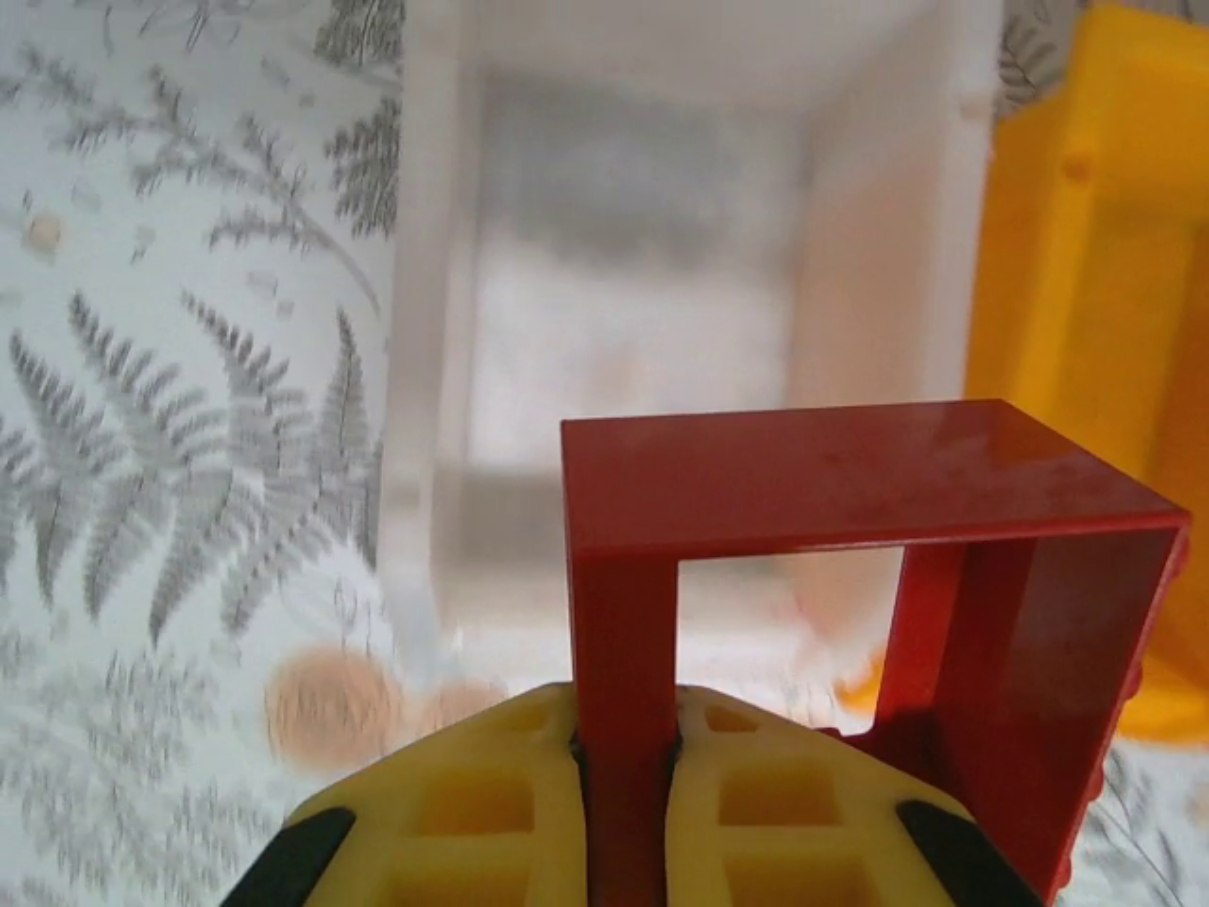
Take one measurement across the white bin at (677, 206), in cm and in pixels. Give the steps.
Physical span ≈ 11.8 cm
Edge pixels: (394, 319), (964, 347)
Span in the image = √((964 − 394)² + (347 − 319)²) = 571 px
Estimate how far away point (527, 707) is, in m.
0.082
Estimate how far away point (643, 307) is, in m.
0.225
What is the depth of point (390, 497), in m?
0.150
